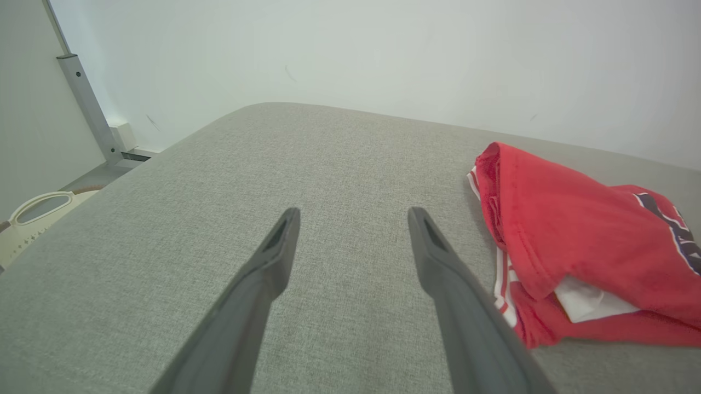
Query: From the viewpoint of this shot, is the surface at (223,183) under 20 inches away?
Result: Yep.
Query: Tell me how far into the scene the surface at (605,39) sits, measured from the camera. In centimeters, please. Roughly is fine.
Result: Approx. 49 centimeters.
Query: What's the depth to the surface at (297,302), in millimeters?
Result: Approx. 185 millimeters.
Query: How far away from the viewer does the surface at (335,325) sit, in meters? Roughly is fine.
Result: Approx. 0.18 meters.
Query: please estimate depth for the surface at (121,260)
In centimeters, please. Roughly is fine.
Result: Approx. 20 centimeters.
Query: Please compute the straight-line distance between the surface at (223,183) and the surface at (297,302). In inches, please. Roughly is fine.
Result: Approx. 6 inches.
